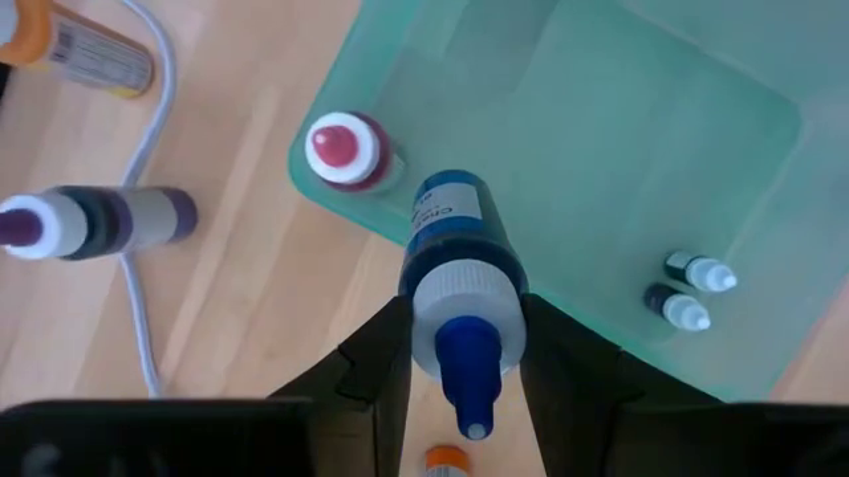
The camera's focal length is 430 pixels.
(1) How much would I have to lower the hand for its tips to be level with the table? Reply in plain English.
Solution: The tips are 158 mm up.
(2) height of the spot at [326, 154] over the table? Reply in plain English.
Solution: It's 101 mm up.
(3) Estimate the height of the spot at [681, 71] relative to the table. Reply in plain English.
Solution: Its height is 0 mm.
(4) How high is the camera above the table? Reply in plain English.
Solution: The camera is at 265 mm.
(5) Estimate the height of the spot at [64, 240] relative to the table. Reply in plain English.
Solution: It's 91 mm up.
